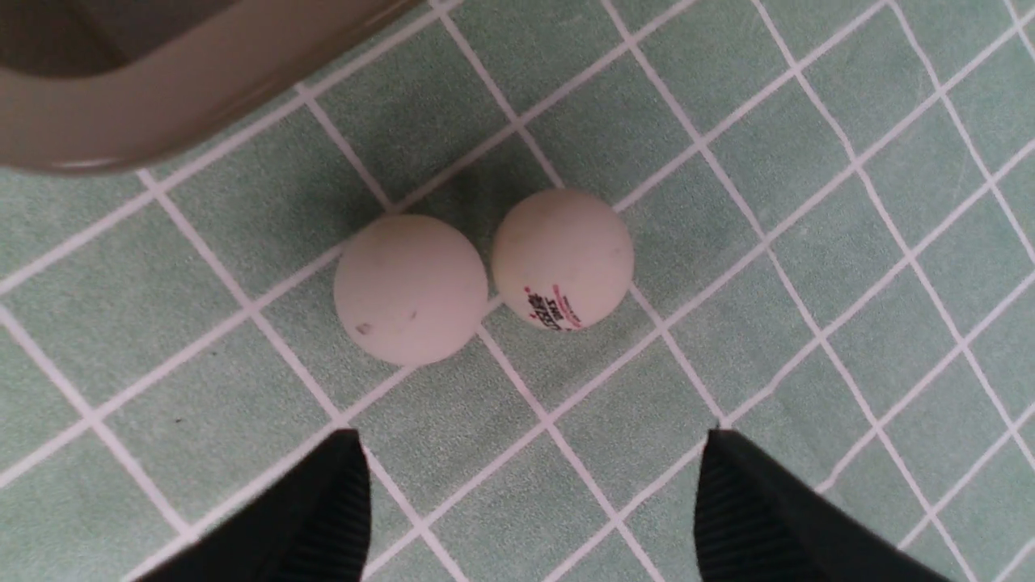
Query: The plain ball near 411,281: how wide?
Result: 3.9 cm
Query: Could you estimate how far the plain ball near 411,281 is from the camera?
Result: 17.9 cm
